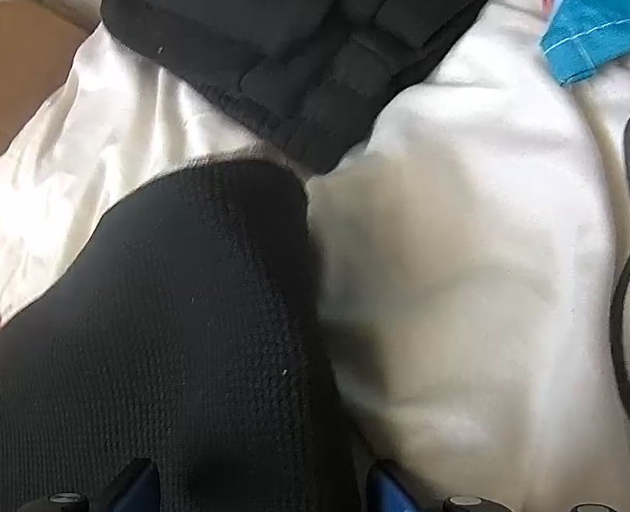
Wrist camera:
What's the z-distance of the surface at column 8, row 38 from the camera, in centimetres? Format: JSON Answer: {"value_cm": 38.4}
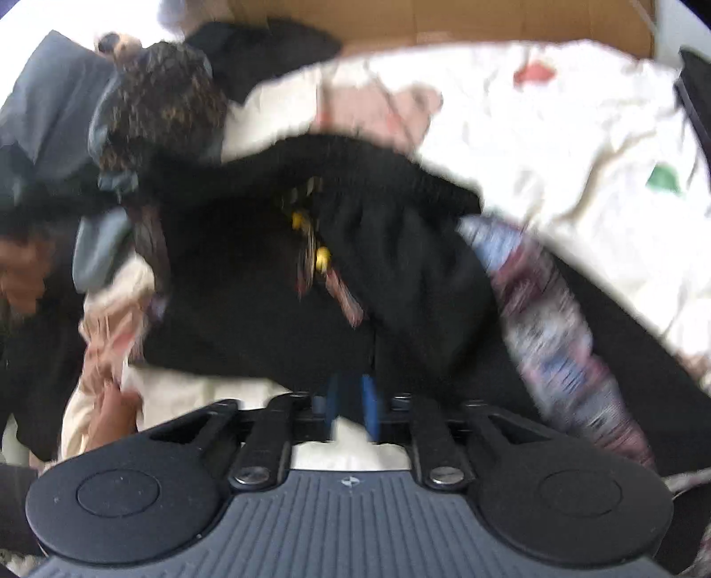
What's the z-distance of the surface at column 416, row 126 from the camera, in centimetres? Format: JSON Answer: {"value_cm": 26.0}
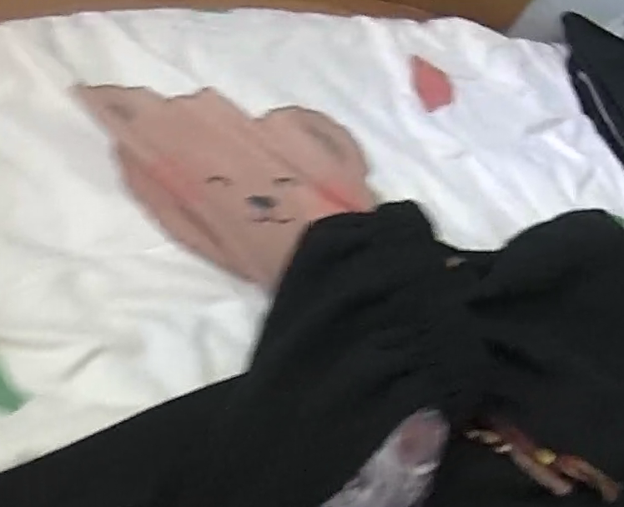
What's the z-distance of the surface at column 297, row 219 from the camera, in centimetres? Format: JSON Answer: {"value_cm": 38.6}
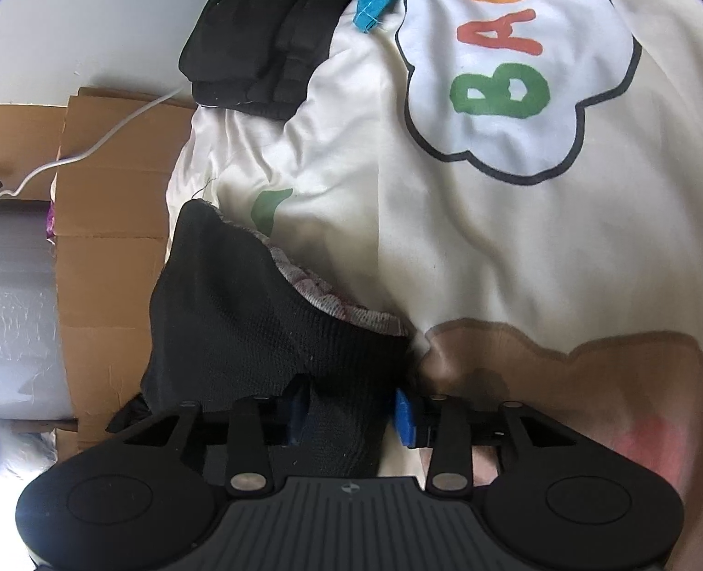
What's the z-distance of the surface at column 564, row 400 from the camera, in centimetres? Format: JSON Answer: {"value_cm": 9.5}
